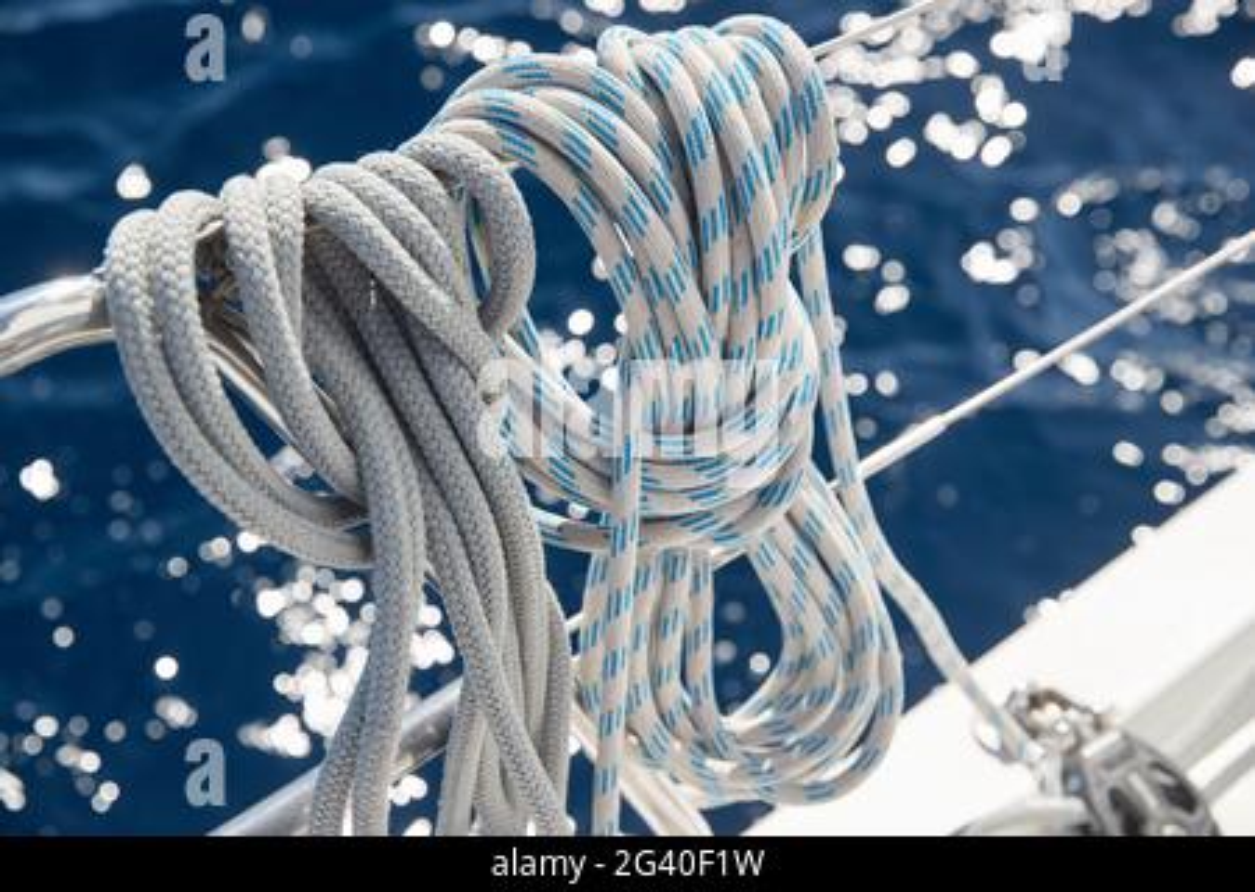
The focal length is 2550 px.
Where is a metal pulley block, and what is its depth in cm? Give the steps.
Position in the image: (1108, 770)
Edges: (1010, 698), (1217, 834)
Apparent size = √((1217 - 1010)² + (834 - 698)²) = 248 px
Real size ≈ 14.3 cm
Depth = focal length × real size / apparent size = 2550 × 14.3 / 248 = 147.0 cm
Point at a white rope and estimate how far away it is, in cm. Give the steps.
Position in the image: (642, 461)
Edges: (391, 160), (801, 795)
Apparent size = √((801 - 391)² + (795 - 160)²) = 756 px
Real size ≈ 40.1 cm
Depth = focal length × real size / apparent size = 2550 × 40.1 / 756 = 135.3 cm
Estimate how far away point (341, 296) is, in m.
1.293
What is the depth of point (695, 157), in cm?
134.1
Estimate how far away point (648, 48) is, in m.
1.362
